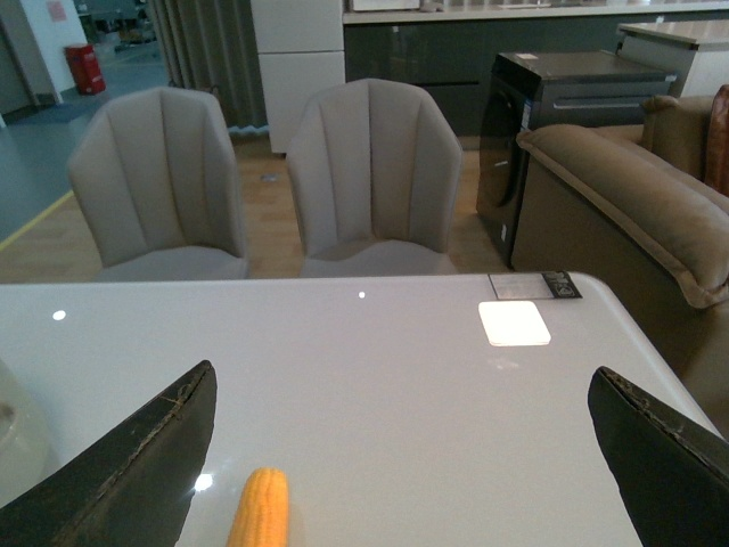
How deep is the corn relative to the fingertips, in the gripper's pointing direction? Reply in plain English.
0.147 m along the approach axis.

Is the corn leftwards compared to the claw?
yes

Compute the up-down displacement of the corn from the gripper's pointing axis in the gripper's frame. Reply in plain English.
Move 0.284 m down.

